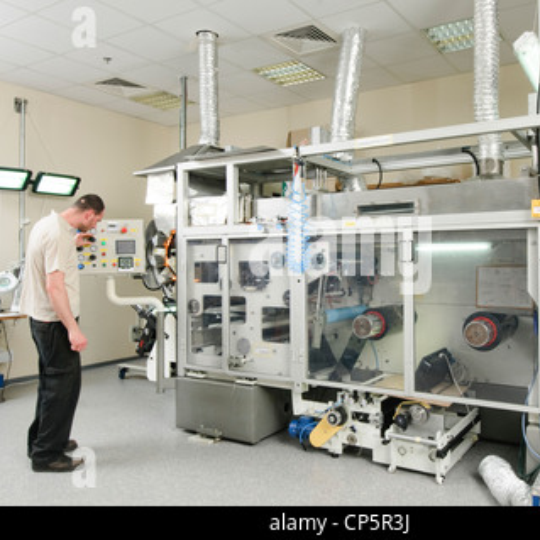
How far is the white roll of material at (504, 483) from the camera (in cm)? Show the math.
Edges: (485, 456), (529, 505)
True size ~ 32.0 cm
Size in pixels = sqrt((529 - 485)**2 + (505 - 456)**2) = 66 px
Focal length ~ 480 px
Distance = focal length * true size / size in pixels = 480 * 32.0 / 66 = 232.7 cm
